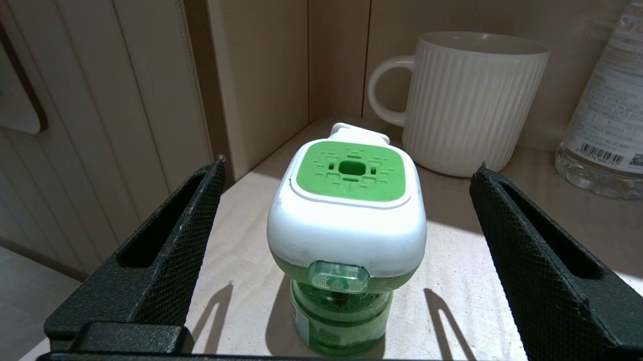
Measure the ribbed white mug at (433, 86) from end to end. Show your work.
Physical size ≈ 11.6 cm
Edges: (379, 65), (523, 121)
Size in the image = √((523 − 379)² + (121 − 65)²) = 155 px
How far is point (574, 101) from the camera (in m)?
0.276
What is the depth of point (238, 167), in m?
0.250
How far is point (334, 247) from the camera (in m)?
0.089
